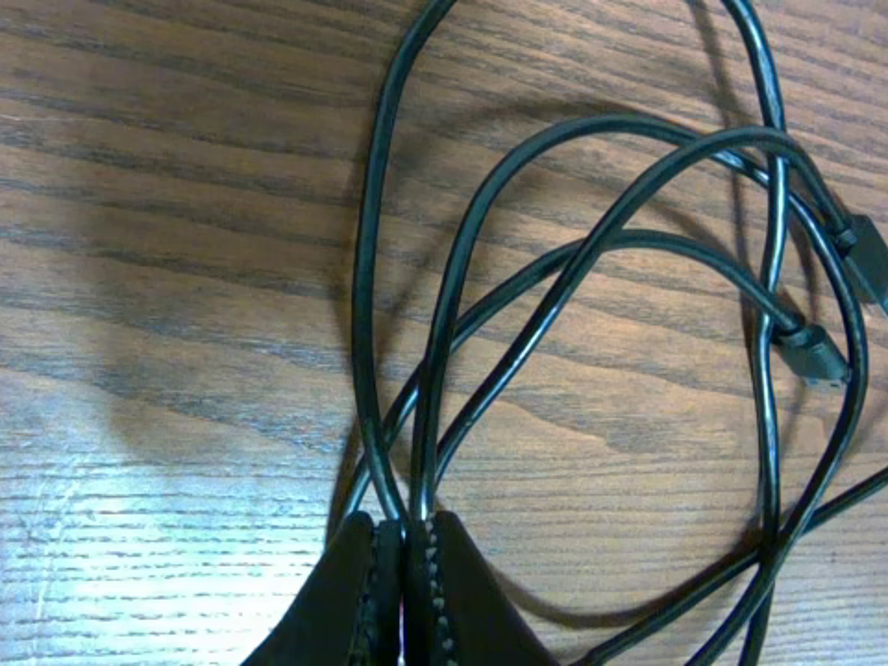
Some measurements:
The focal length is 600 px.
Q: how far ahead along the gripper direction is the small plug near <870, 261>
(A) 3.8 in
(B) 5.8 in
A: (A) 3.8 in
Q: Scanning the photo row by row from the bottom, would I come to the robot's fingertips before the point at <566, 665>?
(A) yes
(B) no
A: (B) no
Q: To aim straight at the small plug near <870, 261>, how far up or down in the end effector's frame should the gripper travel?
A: 0.6 in up
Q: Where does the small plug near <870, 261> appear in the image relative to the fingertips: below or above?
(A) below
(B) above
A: (B) above
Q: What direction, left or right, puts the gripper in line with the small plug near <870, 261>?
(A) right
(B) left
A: (A) right
